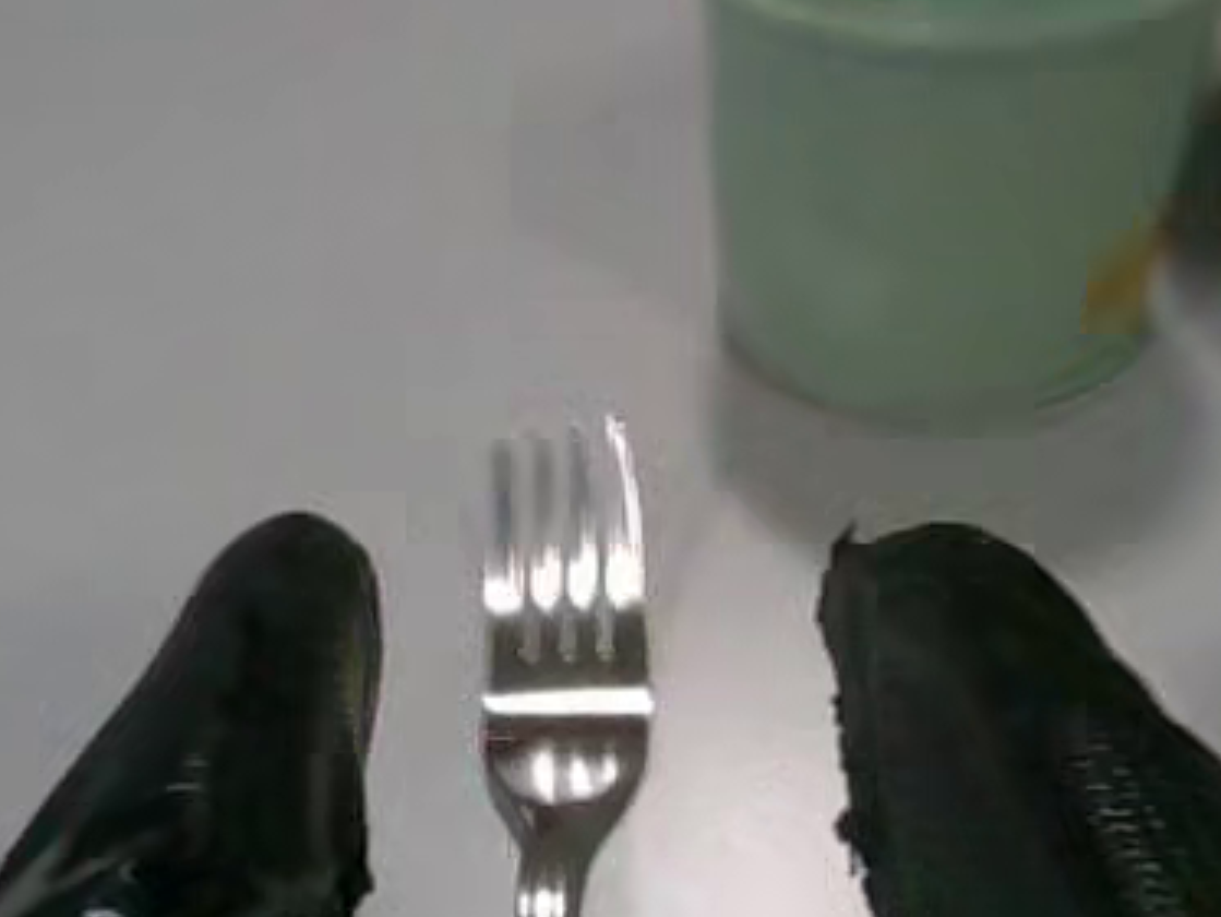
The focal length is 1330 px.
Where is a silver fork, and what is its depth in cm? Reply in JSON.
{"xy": [564, 702], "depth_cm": 20.8}
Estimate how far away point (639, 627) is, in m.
0.216
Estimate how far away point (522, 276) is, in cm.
28.4
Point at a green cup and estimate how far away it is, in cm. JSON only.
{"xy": [980, 194], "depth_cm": 19.8}
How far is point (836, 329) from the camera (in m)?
0.226
